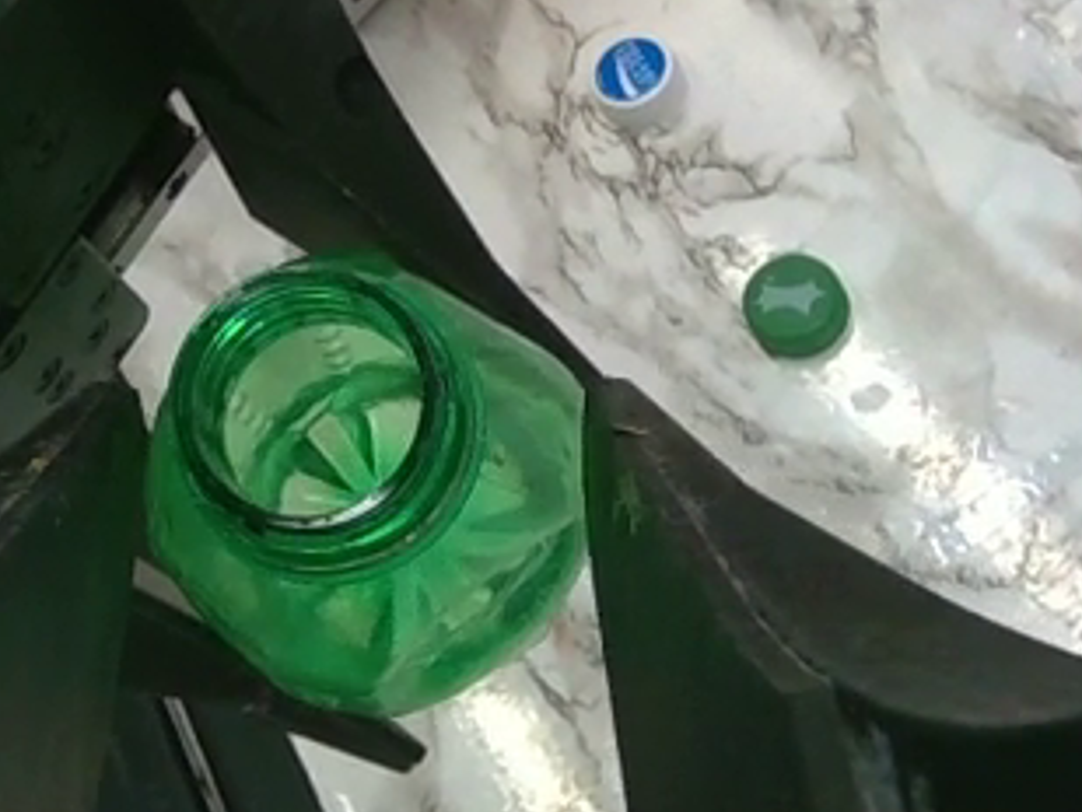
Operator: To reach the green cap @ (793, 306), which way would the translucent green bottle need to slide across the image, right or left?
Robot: Right.
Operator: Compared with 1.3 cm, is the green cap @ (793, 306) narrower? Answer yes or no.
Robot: No.
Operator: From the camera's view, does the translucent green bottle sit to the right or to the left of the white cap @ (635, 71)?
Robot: Left.
